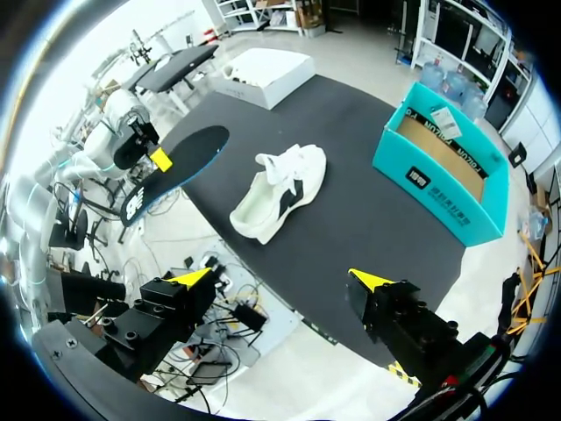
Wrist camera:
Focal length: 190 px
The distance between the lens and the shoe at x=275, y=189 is 15.0in.
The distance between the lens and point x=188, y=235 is 54.9in.
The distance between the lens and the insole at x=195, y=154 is 11.2in.
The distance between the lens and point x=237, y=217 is 15.4in.
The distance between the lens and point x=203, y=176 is 22.4in.
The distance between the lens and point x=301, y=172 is 16.5in.
